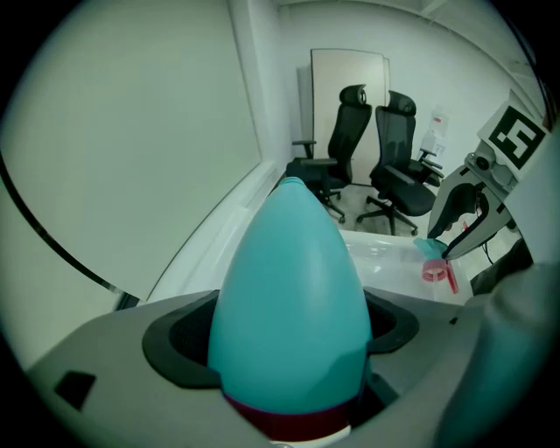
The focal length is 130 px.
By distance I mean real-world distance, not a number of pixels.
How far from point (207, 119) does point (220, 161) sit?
0.35 m

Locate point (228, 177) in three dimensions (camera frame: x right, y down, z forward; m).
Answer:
(-0.508, -0.434, 1.128)

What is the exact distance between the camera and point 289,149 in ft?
6.84

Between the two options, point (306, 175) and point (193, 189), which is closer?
point (193, 189)

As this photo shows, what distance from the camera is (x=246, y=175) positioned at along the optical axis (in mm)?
1372

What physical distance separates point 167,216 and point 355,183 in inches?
88.13

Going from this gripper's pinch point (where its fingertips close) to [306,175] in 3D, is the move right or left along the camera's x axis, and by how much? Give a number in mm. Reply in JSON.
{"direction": "right", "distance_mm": 186}

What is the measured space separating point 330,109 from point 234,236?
203.5 centimetres

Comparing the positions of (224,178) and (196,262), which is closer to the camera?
(196,262)

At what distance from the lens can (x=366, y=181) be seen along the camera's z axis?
5.745 ft

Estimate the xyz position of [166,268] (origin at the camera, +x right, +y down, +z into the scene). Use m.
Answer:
(-0.772, 0.290, 0.680)

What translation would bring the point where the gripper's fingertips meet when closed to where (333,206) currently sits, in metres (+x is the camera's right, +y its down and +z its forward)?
(0.531, -0.241, 1.266)

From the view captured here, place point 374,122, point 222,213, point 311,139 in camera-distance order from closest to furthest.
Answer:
1. point 222,213
2. point 374,122
3. point 311,139

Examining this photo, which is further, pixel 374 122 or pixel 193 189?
pixel 374 122

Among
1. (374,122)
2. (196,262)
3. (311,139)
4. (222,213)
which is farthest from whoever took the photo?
(311,139)

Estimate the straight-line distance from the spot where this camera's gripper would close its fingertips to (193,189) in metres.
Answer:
1.01

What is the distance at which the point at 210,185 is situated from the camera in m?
0.95

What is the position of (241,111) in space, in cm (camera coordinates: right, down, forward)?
(-43.0, -113.0, 105.3)

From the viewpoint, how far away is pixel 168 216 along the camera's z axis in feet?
2.23

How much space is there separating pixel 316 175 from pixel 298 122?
1687 mm

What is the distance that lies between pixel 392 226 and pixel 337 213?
0.60 meters

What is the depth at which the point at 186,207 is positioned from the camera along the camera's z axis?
2.610ft

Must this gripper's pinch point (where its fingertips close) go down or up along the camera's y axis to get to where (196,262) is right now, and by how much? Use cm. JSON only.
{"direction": "down", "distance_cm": 18.1}

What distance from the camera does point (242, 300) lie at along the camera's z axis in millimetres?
65

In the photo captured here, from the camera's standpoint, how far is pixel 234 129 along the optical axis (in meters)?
1.05

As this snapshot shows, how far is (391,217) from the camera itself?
113.8cm

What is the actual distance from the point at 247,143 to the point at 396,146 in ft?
4.84
